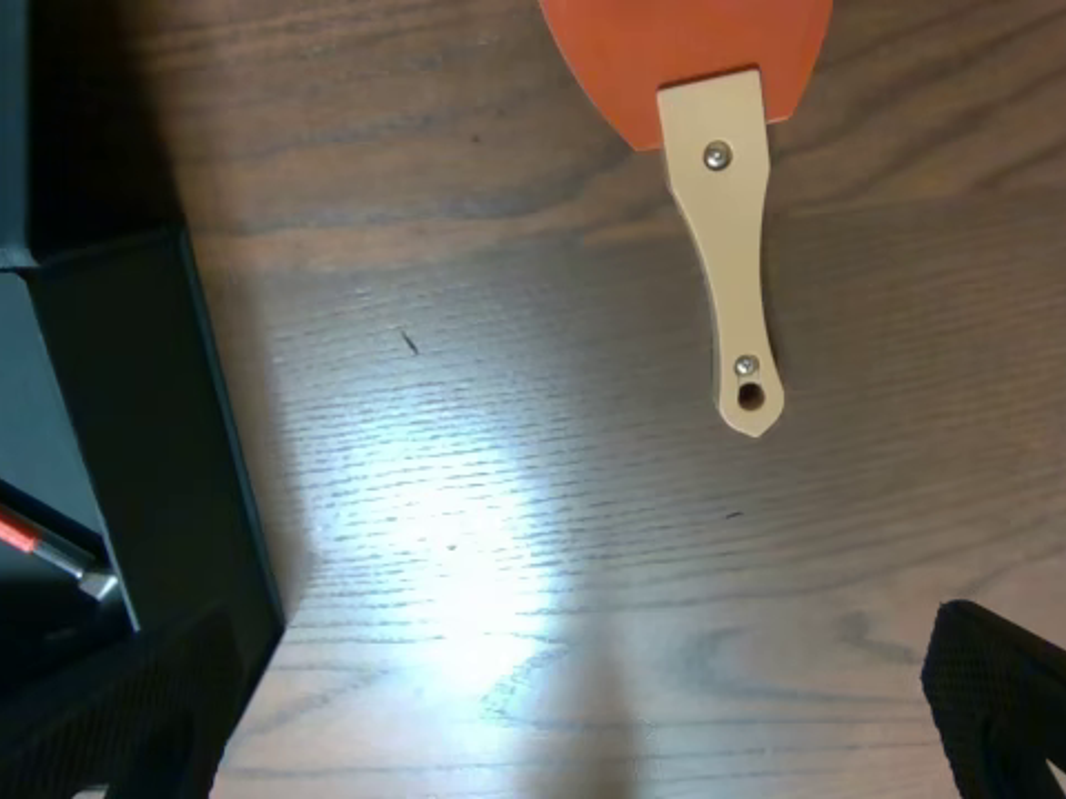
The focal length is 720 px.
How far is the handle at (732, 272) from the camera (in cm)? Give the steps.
Actual size ≈ 12.6 cm
Edge pixels: (708, 81), (754, 435)
Size in pixels = sqrt((754 - 708)^2 + (435 - 81)^2) = 357 px
Depth = focal length * actual size / size in pixels = 720 * 12.6 / 357 = 25.4 cm
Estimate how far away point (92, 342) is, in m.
0.212
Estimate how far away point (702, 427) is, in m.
0.290
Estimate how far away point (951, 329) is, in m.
0.278
